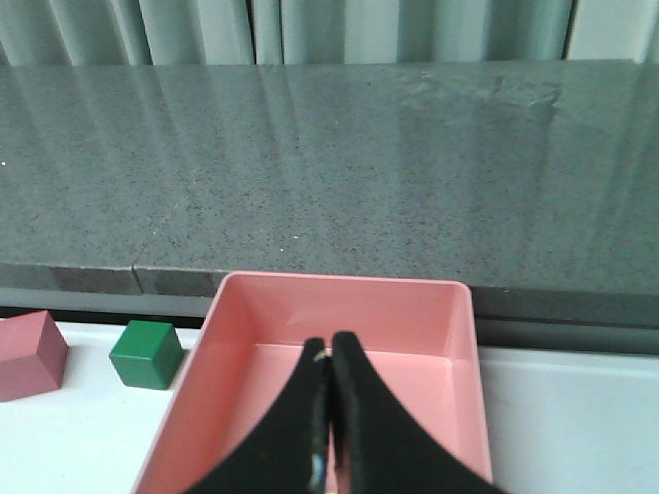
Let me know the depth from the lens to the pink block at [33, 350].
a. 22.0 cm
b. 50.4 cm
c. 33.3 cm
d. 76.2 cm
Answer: b. 50.4 cm
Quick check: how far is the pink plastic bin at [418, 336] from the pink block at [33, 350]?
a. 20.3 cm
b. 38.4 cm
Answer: b. 38.4 cm
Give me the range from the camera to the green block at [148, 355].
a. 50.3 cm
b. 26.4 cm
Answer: a. 50.3 cm
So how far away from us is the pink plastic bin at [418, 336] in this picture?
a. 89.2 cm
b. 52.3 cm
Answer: b. 52.3 cm
